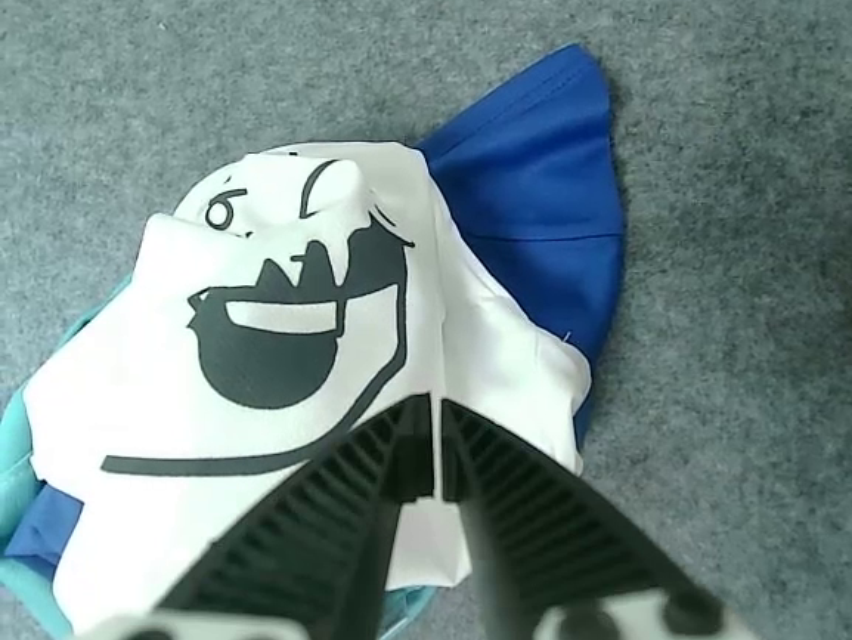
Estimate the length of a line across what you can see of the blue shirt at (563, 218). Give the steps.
Real size ≈ 10.5 cm
Edges: (498, 87), (612, 315)
Apparent size = sqrt((612 - 498)^2 + (315 - 87)^2) = 255 px
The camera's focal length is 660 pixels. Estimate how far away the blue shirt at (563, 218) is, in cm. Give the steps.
Depth = focal length * real size / apparent size = 660 * 10.5 / 255 = 27.2 cm
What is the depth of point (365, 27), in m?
0.310
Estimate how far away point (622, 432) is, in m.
0.262
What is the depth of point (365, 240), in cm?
20.1
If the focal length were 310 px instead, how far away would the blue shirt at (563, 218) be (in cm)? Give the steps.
Depth = focal length * real size / apparent size = 310 * 10.5 / 255 = 12.8 cm
